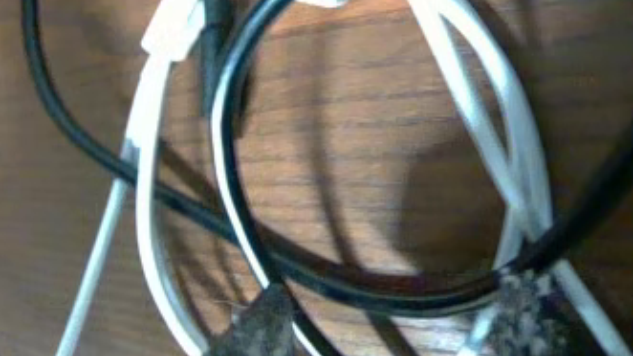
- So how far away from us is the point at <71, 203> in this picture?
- 7 inches from the camera.
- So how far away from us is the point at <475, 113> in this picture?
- 4 inches from the camera.
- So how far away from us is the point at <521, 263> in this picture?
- 4 inches from the camera.
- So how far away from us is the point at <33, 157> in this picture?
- 7 inches from the camera.
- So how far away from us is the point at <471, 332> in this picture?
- 4 inches from the camera.
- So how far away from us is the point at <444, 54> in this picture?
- 4 inches from the camera.
